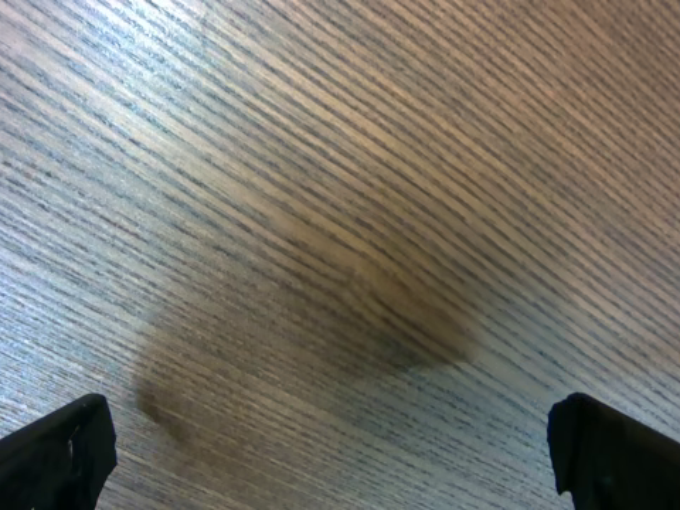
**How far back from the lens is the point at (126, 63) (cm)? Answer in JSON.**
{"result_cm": 9.8}

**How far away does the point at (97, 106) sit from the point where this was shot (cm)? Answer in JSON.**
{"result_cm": 9.9}

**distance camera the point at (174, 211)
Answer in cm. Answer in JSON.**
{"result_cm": 10.4}

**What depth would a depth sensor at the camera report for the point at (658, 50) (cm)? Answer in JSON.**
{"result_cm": 11.0}

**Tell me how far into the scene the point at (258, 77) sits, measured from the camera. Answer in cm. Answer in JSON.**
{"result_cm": 10.2}

